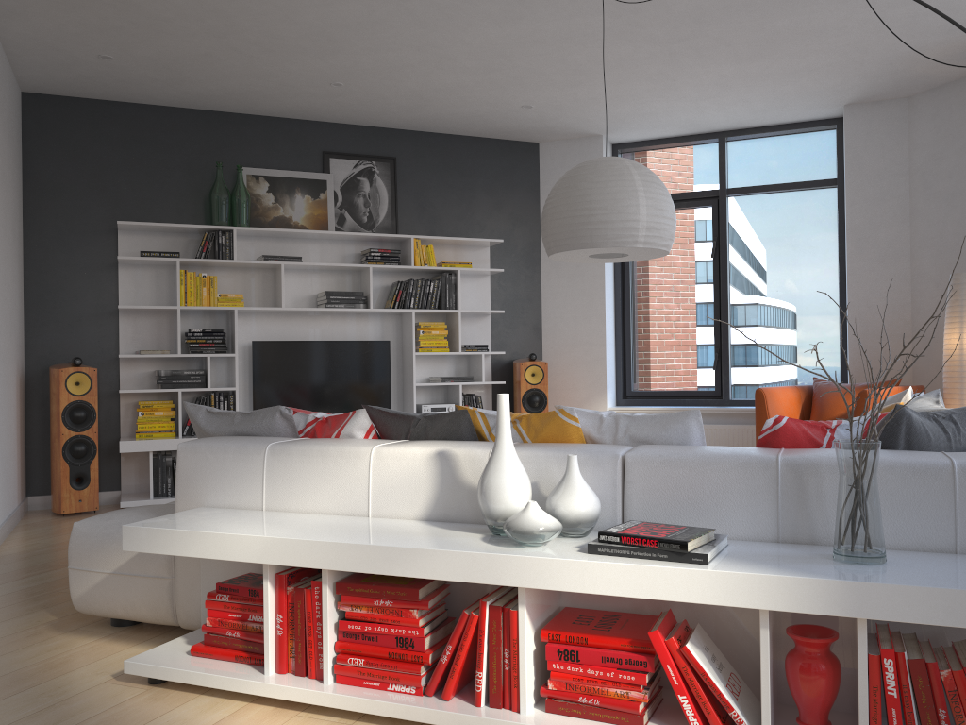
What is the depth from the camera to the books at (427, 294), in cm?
695.1
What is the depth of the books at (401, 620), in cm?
242.4
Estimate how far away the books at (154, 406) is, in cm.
618.6
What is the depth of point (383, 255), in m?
6.818
